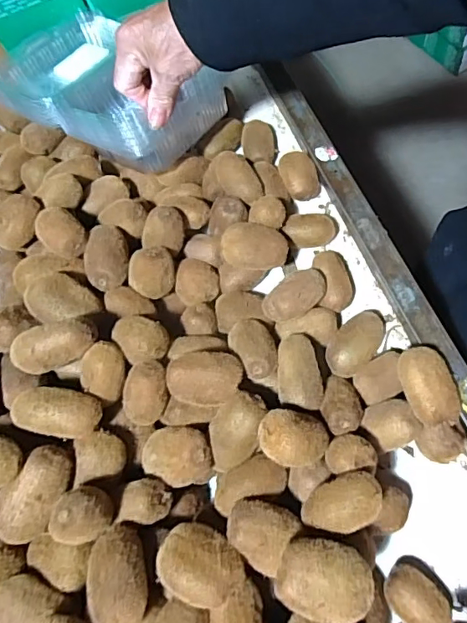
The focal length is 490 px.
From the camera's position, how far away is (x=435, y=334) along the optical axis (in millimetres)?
467

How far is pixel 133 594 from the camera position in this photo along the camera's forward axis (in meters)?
0.385

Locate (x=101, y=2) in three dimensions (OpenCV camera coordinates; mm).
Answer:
(-174, -423, 633)

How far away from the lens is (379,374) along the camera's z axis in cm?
46.6

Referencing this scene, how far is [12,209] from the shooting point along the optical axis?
519 millimetres

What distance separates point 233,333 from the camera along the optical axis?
473mm

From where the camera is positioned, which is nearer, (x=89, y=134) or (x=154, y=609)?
(x=154, y=609)

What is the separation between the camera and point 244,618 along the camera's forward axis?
0.389m

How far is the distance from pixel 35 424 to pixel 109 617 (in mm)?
149

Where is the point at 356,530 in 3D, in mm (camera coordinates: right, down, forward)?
(98, 159, 396)

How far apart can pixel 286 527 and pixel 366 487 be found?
2.67 inches

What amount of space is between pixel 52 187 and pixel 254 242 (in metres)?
0.224

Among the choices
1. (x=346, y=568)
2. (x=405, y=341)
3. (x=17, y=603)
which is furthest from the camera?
(x=405, y=341)

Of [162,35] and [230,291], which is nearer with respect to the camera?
[162,35]

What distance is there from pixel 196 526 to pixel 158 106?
14.39 inches

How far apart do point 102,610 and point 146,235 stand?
311 mm

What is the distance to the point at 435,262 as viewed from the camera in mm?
629

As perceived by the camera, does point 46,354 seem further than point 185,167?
No

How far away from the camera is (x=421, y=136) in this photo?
1385 millimetres

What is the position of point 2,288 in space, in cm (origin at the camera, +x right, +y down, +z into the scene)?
(-22.5, -3.2, 53.1)

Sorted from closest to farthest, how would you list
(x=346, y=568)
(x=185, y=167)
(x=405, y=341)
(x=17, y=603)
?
(x=346, y=568) < (x=17, y=603) < (x=405, y=341) < (x=185, y=167)

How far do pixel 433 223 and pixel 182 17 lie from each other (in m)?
1.112

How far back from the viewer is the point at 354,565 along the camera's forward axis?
368 mm
